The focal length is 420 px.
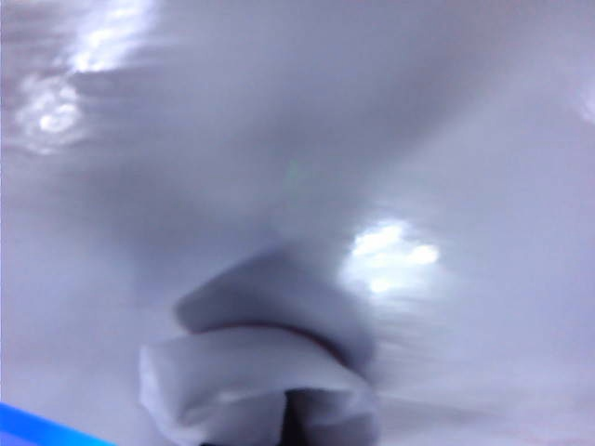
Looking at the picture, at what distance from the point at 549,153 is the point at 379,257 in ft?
0.131

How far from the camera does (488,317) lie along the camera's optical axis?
0.105 metres

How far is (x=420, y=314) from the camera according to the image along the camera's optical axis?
0.357 ft

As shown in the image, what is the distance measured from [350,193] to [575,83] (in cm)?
4.1

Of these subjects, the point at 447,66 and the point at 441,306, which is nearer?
the point at 447,66

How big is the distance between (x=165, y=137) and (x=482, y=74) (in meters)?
0.057

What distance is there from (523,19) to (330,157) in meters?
0.037

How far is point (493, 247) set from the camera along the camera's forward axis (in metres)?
0.090

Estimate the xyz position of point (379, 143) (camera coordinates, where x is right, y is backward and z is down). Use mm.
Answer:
(14, -78, -14)

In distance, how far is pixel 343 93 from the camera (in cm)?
7.2

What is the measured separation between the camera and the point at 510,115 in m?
0.072

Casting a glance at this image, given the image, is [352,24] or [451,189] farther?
[451,189]

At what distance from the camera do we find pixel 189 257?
0.343 feet

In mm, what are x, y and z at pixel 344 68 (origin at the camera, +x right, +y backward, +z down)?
(7, -68, -25)

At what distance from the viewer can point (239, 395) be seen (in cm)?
9.9

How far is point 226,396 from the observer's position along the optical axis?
0.327 feet

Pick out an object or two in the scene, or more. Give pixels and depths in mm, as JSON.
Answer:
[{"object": "wet wipes", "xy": [252, 372], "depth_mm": 103}]
